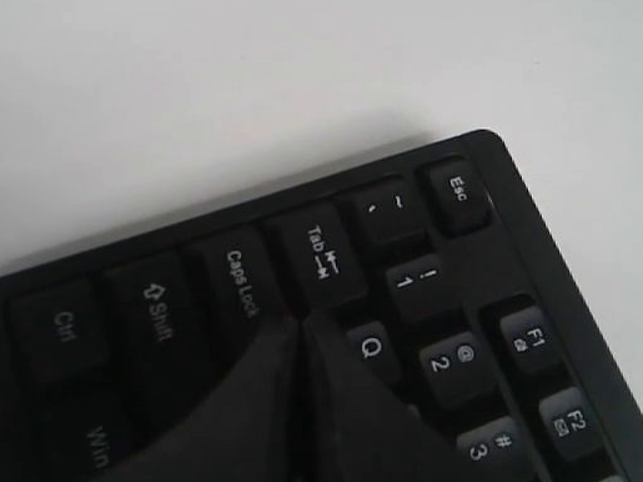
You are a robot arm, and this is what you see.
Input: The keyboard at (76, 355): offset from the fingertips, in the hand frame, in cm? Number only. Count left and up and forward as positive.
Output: (4.5, 0.3, 0.8)
